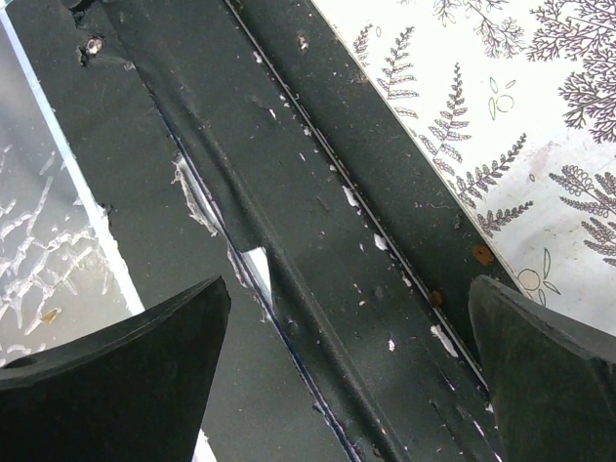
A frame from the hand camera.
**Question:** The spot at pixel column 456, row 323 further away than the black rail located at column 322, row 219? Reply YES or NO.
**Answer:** NO

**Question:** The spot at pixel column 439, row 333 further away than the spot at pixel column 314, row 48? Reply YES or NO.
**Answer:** NO

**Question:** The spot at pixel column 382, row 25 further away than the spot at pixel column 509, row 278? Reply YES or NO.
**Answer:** YES

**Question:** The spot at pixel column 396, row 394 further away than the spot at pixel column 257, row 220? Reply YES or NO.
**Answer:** NO

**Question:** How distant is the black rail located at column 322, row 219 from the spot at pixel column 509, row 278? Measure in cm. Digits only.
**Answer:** 8.3

